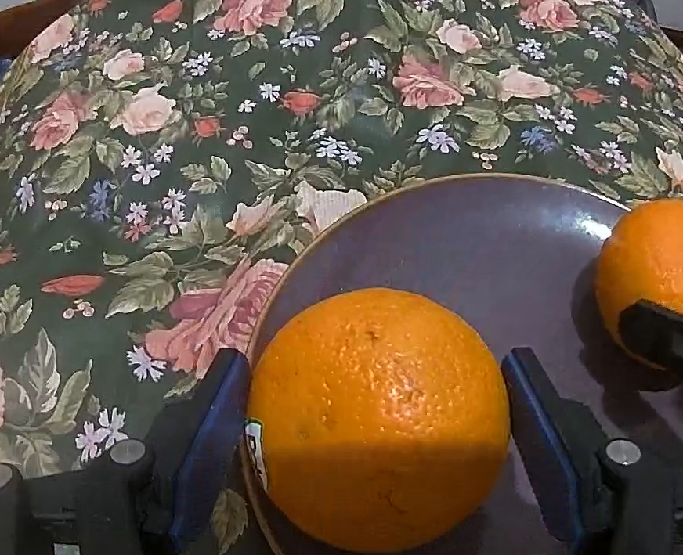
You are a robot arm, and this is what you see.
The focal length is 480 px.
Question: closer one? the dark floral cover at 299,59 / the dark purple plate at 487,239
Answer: The dark purple plate.

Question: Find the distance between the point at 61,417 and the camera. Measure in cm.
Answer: 14.3 centimetres.

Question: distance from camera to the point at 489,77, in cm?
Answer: 31.1 centimetres.

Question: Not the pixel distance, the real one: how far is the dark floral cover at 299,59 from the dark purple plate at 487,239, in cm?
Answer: 20.0 centimetres.

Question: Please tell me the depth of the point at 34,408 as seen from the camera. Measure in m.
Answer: 0.142 metres.

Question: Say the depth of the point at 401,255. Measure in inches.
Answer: 7.1 inches.

